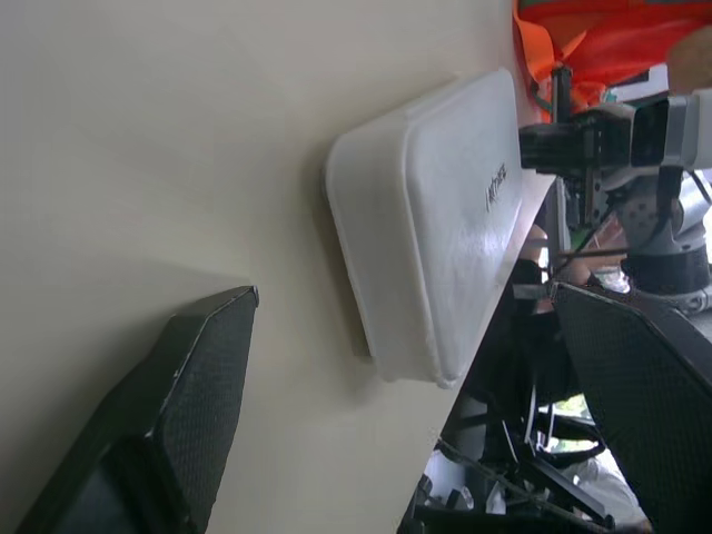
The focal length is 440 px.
- What's the distance from my viewpoint to the box? It may not be in the frame, in which case answer "can't see it".
- 11 centimetres.
- I need the actual distance from the surface at <90, 145> to the surface at <79, 391>, not the on-screen one.
- 4 centimetres.
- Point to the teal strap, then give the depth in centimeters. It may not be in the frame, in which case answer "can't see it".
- can't see it
